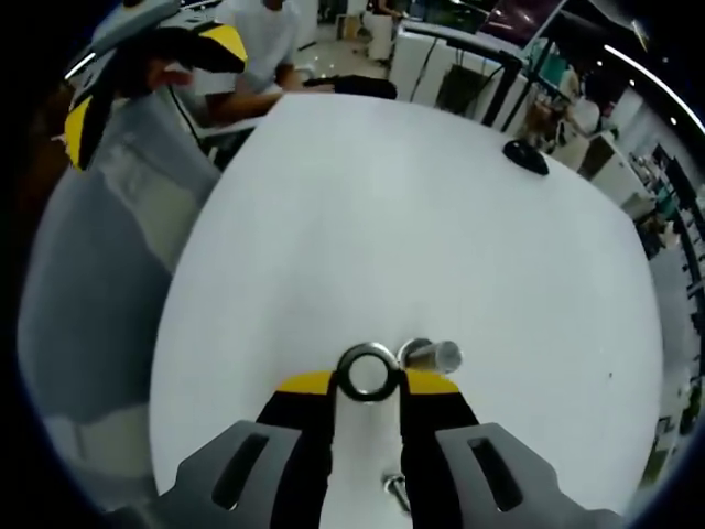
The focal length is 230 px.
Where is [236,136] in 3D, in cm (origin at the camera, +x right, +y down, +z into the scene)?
(-34.5, -36.9, 50.2)

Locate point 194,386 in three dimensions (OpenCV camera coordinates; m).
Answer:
(-0.143, 0.100, 0.144)

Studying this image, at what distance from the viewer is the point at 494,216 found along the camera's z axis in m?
0.250

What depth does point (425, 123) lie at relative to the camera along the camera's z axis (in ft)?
1.074

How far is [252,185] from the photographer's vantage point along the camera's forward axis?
23.7cm

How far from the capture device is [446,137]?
316mm

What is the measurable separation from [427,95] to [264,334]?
7.415 feet

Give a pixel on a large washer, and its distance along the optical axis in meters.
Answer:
(366, 351), 0.127 meters

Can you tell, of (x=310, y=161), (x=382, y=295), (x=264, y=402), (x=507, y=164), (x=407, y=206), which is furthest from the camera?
(x=507, y=164)

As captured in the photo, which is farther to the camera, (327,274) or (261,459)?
(327,274)

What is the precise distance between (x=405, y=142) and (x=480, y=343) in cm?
27.4

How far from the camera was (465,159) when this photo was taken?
294 mm

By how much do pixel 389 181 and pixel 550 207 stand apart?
0.918 ft

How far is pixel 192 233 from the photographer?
20.6cm

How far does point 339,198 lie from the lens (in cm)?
23.6

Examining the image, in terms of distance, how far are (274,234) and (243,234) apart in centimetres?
3.3

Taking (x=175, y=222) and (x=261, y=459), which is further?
(x=175, y=222)

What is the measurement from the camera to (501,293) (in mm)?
206
